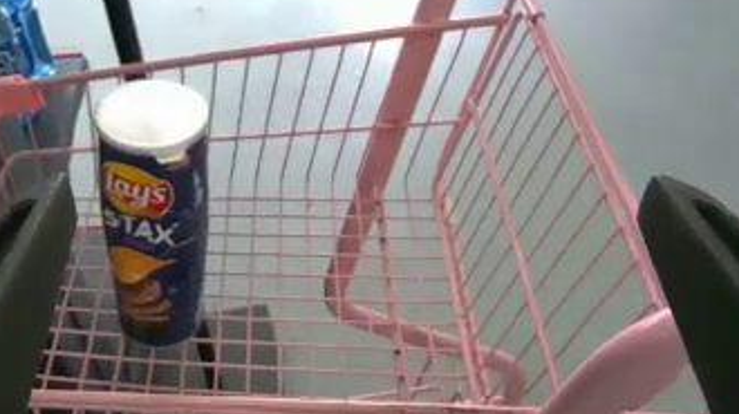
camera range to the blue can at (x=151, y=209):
39 cm.
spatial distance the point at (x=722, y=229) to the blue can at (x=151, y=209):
32 cm.
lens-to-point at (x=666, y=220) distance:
12 cm.
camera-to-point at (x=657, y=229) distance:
12 cm.
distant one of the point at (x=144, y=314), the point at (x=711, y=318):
The point at (x=144, y=314).
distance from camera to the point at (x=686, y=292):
11 cm.
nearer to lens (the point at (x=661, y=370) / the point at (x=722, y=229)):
The point at (x=722, y=229).
